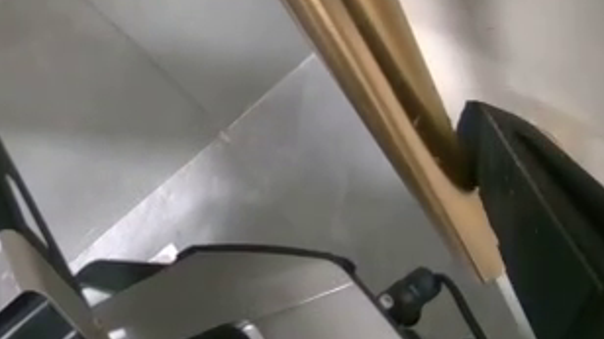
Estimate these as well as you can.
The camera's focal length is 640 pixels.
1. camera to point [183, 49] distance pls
Approximately 29.9 in.
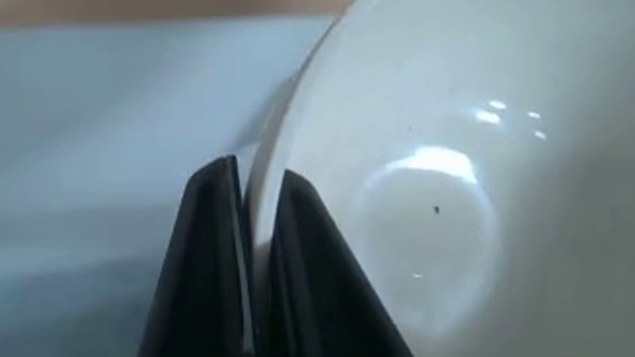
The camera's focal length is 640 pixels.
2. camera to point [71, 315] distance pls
Approximately 33.3 in.
